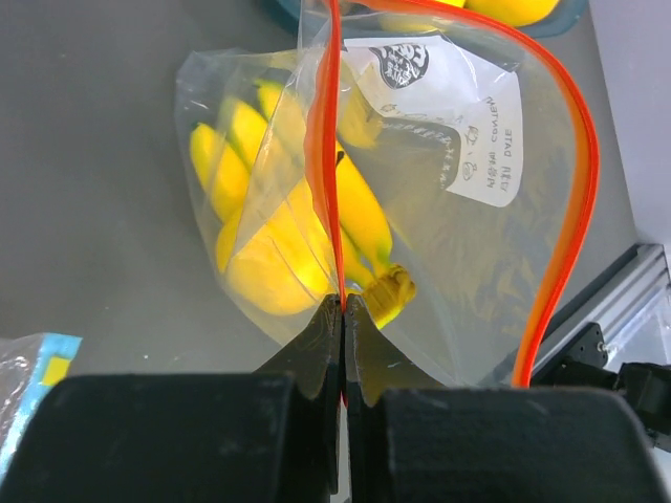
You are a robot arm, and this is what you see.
- What's the depth to the spot at column 215, row 243 in cm? Return JSON.
- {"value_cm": 32.2}
- Is the spot at column 576, row 433 nearer to the camera than the spot at column 617, row 129, or the other way round? Return JSON.
- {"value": "spot at column 576, row 433"}
- how far the spot at column 613, row 179 from the spot at column 576, row 433
(Unit: cm) Return JSON.
- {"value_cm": 68.5}
- Determine the additional camera distance of the spot at column 613, row 179 over the spot at column 207, row 181. (Unit: cm) Return JSON.
- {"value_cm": 28.8}
